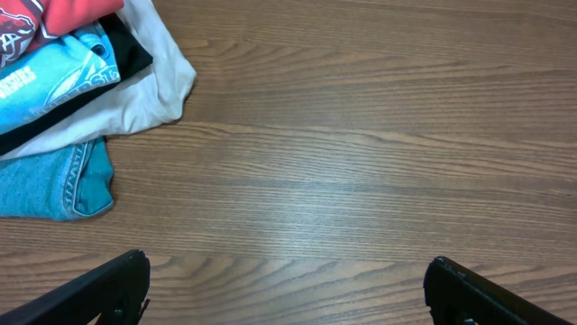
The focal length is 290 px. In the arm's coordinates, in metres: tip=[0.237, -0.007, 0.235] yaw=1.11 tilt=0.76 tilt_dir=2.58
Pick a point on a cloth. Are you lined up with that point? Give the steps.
Cloth: pixel (63, 70)
Going straight down, the gripper lands at: (267, 257)
Offset right in the picture ~ -0.185 m
Offset up in the picture ~ 0.154 m
Picture right, in the arm's axes = (cos(yaw), sin(yaw)) = (cos(1.11), sin(1.11)) = (0.445, 0.896)
Picture up, in the arm's axes = (-sin(yaw), cos(yaw)) = (-0.896, 0.445)
Move = offset right * picture right + offset up * picture up = -0.185 * (0.445, 0.896) + 0.154 * (-0.896, 0.445) = (-0.220, -0.097) m
Target = tip + move = (0.237, -0.007) + (-0.220, -0.097) = (0.017, -0.104) m
Distance to move = sqrt((-0.220)**2 + (-0.097)**2) = 0.240 m
Lined up (within 0.02 m)? 0.240 >= 0.02, so no
